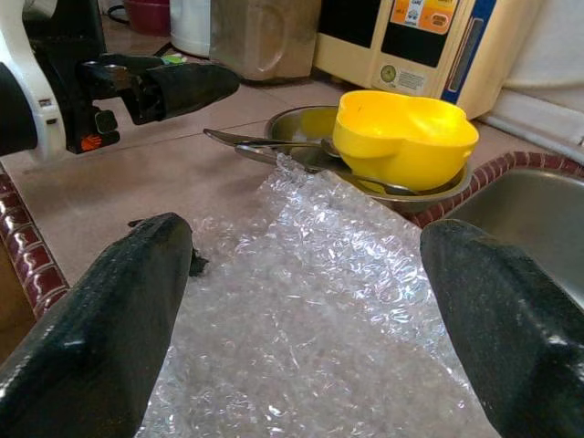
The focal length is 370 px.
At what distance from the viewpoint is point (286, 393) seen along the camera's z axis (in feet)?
0.411

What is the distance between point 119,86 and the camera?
0.661 ft

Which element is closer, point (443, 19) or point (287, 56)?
point (443, 19)

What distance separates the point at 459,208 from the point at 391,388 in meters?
0.240

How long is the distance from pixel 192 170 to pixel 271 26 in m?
0.233

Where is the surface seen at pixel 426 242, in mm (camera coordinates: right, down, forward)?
(36, 8, 99)

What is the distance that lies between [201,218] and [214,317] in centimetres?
9.9

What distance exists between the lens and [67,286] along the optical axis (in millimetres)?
182

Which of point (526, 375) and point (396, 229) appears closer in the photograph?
point (526, 375)

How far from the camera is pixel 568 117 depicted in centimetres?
45.4

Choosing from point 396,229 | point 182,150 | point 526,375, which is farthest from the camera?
point 182,150

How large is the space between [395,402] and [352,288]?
0.152 feet

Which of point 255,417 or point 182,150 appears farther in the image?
point 182,150

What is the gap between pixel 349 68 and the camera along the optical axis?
462 millimetres

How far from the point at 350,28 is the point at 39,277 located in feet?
1.352

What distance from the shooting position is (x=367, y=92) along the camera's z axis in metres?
0.313

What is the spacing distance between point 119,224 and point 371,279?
0.155m

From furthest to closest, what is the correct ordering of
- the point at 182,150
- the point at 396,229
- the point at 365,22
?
the point at 365,22 → the point at 182,150 → the point at 396,229

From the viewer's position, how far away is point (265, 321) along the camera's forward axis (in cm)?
14.6

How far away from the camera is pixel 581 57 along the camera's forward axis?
42.9 cm

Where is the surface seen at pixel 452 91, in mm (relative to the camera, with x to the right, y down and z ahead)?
(169, -130, 388)

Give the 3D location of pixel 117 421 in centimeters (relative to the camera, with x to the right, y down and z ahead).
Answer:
(-3.0, 3.5, 6.2)

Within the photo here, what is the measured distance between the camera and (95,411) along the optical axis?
5.8 centimetres
